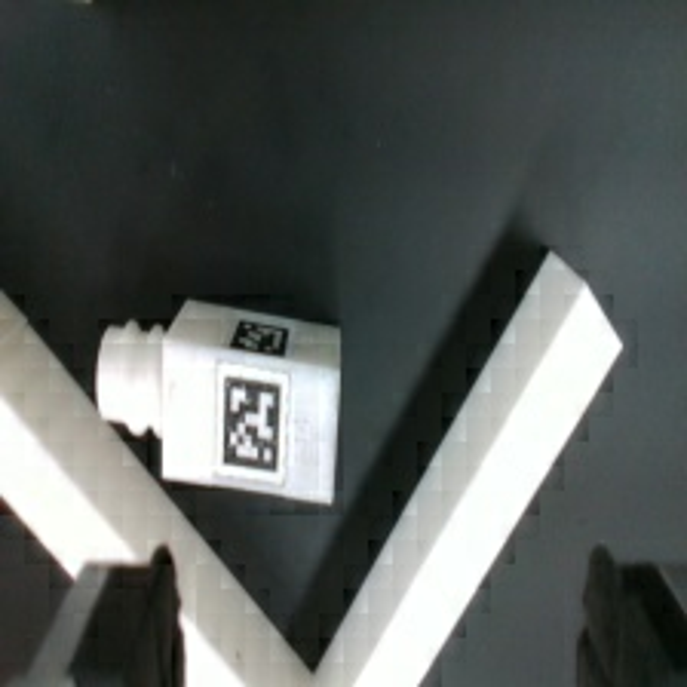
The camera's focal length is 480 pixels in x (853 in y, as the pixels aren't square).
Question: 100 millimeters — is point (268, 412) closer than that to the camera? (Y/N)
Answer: N

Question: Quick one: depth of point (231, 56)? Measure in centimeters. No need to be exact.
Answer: 18 centimeters

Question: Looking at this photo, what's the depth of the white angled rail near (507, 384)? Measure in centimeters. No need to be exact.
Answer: 18 centimeters

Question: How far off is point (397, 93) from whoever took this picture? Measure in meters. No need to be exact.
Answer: 0.18 meters

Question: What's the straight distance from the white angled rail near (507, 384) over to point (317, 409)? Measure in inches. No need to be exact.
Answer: 3 inches

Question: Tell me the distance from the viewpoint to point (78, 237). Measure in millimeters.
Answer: 190 millimeters

